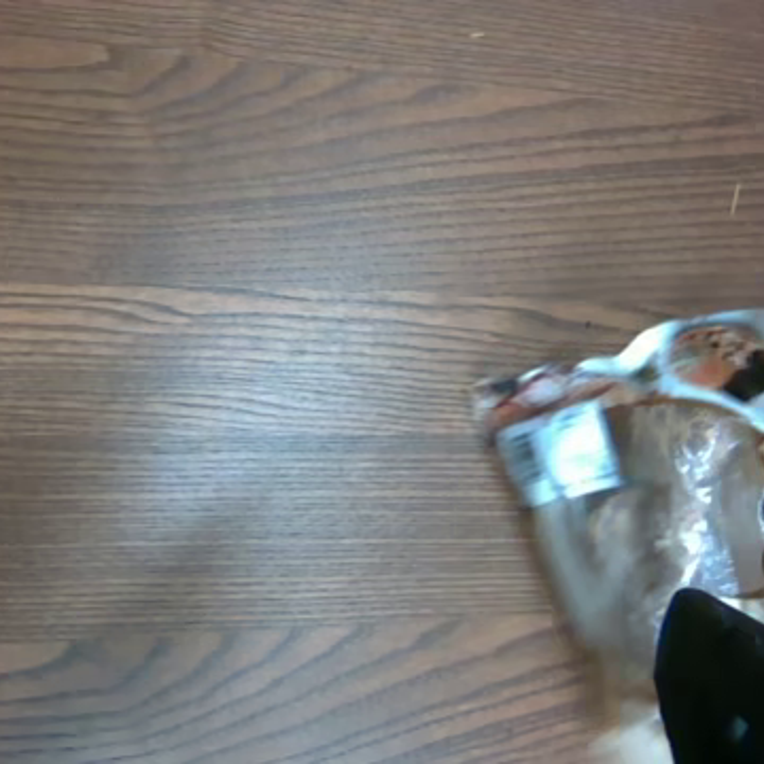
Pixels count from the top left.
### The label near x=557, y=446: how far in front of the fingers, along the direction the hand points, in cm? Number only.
22.5

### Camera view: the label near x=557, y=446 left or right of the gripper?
right

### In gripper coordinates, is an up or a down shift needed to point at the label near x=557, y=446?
down

